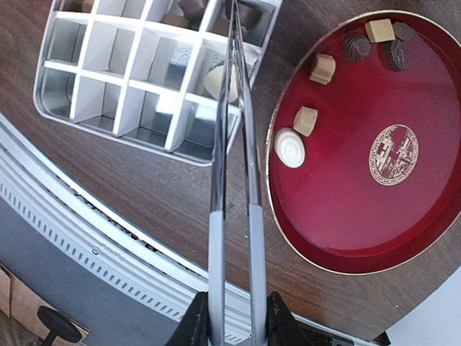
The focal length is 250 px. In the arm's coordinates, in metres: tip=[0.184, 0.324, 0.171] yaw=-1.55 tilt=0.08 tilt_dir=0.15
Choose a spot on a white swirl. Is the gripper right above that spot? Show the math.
White swirl: at (289, 145)
Spot straight below the gripper: (238, 173)
Gap right in the image ≈ 0.047 m
Gap up in the image ≈ 0.031 m
Image right, in the arm's axes = (cos(yaw), sin(yaw)) = (cos(-1.55), sin(-1.55)) = (0.021, -1.000)
Image up, in the arm's axes = (-sin(yaw), cos(yaw)) = (1.000, 0.021)
Move = gap right * image right + gap up * image up = 0.047 * (0.021, -1.000) + 0.031 * (1.000, 0.021) = (0.032, -0.046) m
Target = tip + move = (0.184, 0.324) + (0.032, -0.046) = (0.216, 0.278) m
Distance to move = sqrt(0.032^2 + (-0.046)^2) = 0.056 m
Lined up (within 0.02 m)? 0.056 >= 0.02, so no
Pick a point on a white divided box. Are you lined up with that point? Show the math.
White divided box: at (155, 102)
Spot straight below the gripper: (238, 173)
Gap right in the image ≈ -0.075 m
Gap up in the image ≈ 0.074 m
Image right, in the arm's axes = (cos(yaw), sin(yaw)) = (cos(-1.55), sin(-1.55)) = (0.021, -1.000)
Image up, in the arm's axes = (-sin(yaw), cos(yaw)) = (1.000, 0.021)
Move = gap right * image right + gap up * image up = -0.075 * (0.021, -1.000) + 0.074 * (1.000, 0.021) = (0.072, 0.077) m
Target = tip + move = (0.184, 0.324) + (0.072, 0.077) = (0.256, 0.401) m
Distance to move = sqrt(0.072^2 + 0.077^2) = 0.105 m
Lined up (within 0.02 m)? 0.105 >= 0.02, so no
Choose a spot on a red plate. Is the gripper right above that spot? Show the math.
Red plate: at (373, 194)
Spot straight below the gripper: (238, 173)
Gap right in the image ≈ 0.155 m
Gap up in the image ≈ -0.028 m
Image right, in the arm's axes = (cos(yaw), sin(yaw)) = (cos(-1.55), sin(-1.55)) = (0.021, -1.000)
Image up, in the arm's axes = (-sin(yaw), cos(yaw)) = (1.000, 0.021)
Move = gap right * image right + gap up * image up = 0.155 * (0.021, -1.000) + (-0.028) * (1.000, 0.021) = (-0.025, -0.156) m
Target = tip + move = (0.184, 0.324) + (-0.025, -0.156) = (0.159, 0.168) m
Distance to move = sqrt((-0.025)^2 + (-0.156)^2) = 0.158 m
Lined up (within 0.02 m)? 0.158 >= 0.02, so no
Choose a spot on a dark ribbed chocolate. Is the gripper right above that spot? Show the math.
Dark ribbed chocolate: at (404, 32)
Spot straight below the gripper: (238, 173)
Gap right in the image ≈ 0.165 m
Gap up in the image ≈ 0.150 m
Image right, in the arm's axes = (cos(yaw), sin(yaw)) = (cos(-1.55), sin(-1.55)) = (0.021, -1.000)
Image up, in the arm's axes = (-sin(yaw), cos(yaw)) = (1.000, 0.021)
Move = gap right * image right + gap up * image up = 0.165 * (0.021, -1.000) + 0.150 * (1.000, 0.021) = (0.153, -0.162) m
Target = tip + move = (0.184, 0.324) + (0.153, -0.162) = (0.337, 0.162) m
Distance to move = sqrt(0.153^2 + (-0.162)^2) = 0.223 m
Lined up (within 0.02 m)? 0.223 >= 0.02, so no
